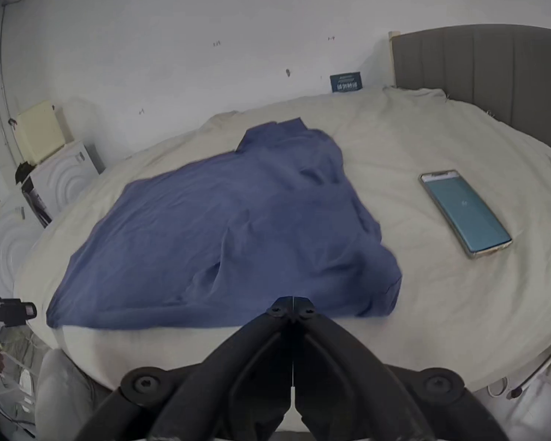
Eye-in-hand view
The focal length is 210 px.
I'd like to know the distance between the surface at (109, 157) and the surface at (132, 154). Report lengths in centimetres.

Approximately 27.2 cm

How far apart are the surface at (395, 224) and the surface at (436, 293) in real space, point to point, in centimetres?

Approximately 10.2 cm

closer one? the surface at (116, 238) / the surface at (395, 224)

The surface at (395, 224)

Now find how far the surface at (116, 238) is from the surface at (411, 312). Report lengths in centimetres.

Approximately 53.6 cm

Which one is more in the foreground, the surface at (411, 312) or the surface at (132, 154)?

The surface at (411, 312)

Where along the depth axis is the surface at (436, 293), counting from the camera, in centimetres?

Approximately 15.6 cm

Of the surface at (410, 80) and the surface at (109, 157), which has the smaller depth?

The surface at (410, 80)

